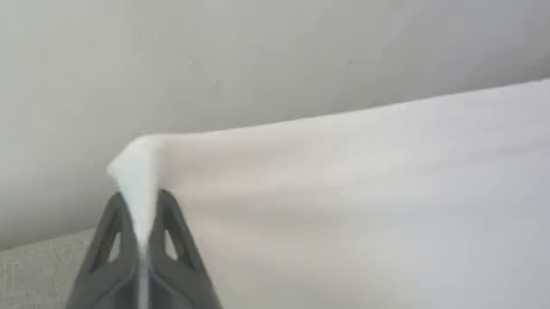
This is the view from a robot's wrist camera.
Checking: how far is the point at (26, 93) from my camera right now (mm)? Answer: approximately 243 millimeters
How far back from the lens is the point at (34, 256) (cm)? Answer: approximately 22.0 centimeters
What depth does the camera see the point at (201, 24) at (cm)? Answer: approximately 25.4 centimeters
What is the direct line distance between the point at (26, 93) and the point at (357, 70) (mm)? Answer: approximately 228 millimeters
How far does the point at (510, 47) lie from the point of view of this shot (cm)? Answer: approximately 38.5 centimeters
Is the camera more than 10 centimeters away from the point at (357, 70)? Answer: yes
